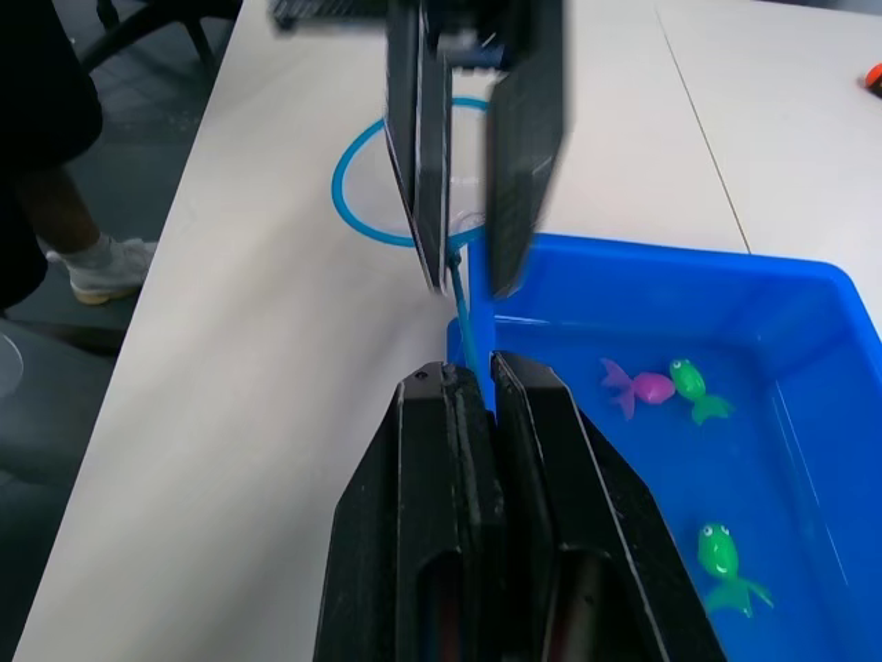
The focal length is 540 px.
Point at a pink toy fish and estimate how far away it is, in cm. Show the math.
Location: (651, 386)
Endpoints: (625, 418), (638, 374)
Size in pixels = √((638 − 625)² + (418 − 374)²) = 46 px
Physical size ≈ 2.4 cm
Depth = focal length × physical size ÷ size in pixels = 540 × 2.4 ÷ 46 = 28.2 cm
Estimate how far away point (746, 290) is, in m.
0.262
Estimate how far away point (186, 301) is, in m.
0.285
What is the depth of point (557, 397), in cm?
7.2
